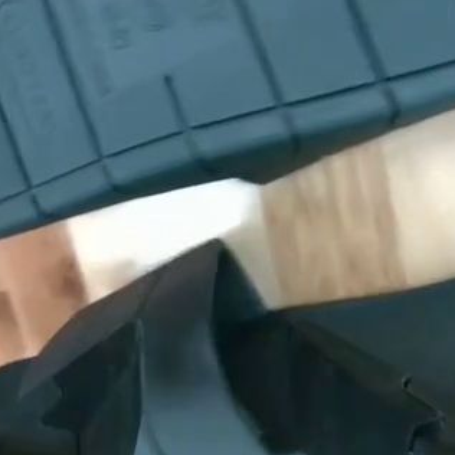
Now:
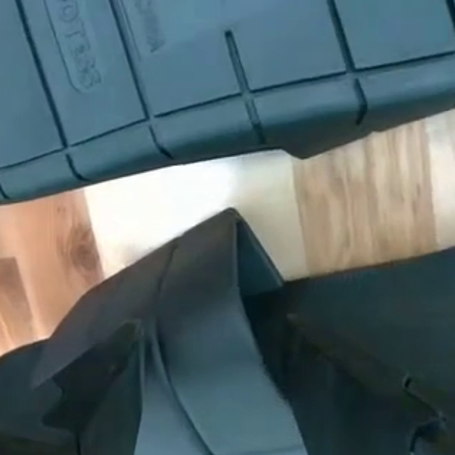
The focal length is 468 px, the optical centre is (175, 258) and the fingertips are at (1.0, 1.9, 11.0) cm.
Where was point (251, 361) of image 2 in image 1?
[222, 386]
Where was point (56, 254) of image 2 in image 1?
[45, 286]
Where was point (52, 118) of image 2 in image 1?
[17, 163]
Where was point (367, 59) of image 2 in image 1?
[296, 94]
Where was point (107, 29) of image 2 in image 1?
[60, 81]
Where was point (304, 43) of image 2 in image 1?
[238, 83]
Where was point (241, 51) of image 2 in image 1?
[180, 93]
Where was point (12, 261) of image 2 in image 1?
[4, 294]
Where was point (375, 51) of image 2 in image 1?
[303, 86]
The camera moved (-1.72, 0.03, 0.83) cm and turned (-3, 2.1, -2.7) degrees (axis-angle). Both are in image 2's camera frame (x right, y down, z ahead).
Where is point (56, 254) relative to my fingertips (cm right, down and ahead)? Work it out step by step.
In image 1: (45, 286)
Lens distortion: small
Without the rotation = (45, 286) rotated by (3, -2.1, 2.7) degrees = (26, 255)
Shift in x = 26 - 56 = -30 px
Pixels from centre = 26 - 175 = -149 px
Depth = (focal length * move right - pixels from centre * move ahead) / shift = (468 * (-1.72) - (-149) * 0.83) / (-30) = (-804.96 - (-123.67)) / (-30) = -681.29 / (-30) = 22.7 cm
Right of the camera = (x - centre x) * depth / focal length = (56 - 175) * 22.7 / 468 = -5.8 cm
Down from the camera = (y - centre y) * depth / focal length = (254 - 258) * 22.7 / 468 = -0.2 cm
From the fingertips = (right, down, depth) - fingertips = (-5.8, -0.2, 22.7) - (1.0, 1.9, 11.0) = (-6.8, -2.1, 11.7) cm
Would the fingertips close on that exact spot? no
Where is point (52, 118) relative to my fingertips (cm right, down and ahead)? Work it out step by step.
In image 1: (17, 163)
Lens distortion: small
Without the rotation = (17, 163) rotated by (3, -2.1, 2.7) degrees = (1, 128)
Shift in x = 1 - 52 = -51 px
Pixels from centre = 1 - 175 = -174 px
Depth = (focal length * move right - pixels from centre * move ahead) / shift = (468 * (-1.72) - (-174) * 0.83) / (-51) = (-804.96 - (-144.42)) / (-51) = -660.54 / (-51) = 13.0 cm
Right of the camera = (x - centre x) * depth / focal length = (52 - 175) * 13.0 / 468 = -3.4 cm
Down from the camera = (y - centre y) * depth / focal length = (118 - 258) * 13.0 / 468 = -3.9 cm
From the fingertips = (right, down, depth) - fingertips = (-3.4, -3.9, 13.0) - (1.0, 1.9, 11.0) = (-4.4, -5.8, 2.0) cm
Would the fingertips close on that exact spot? no
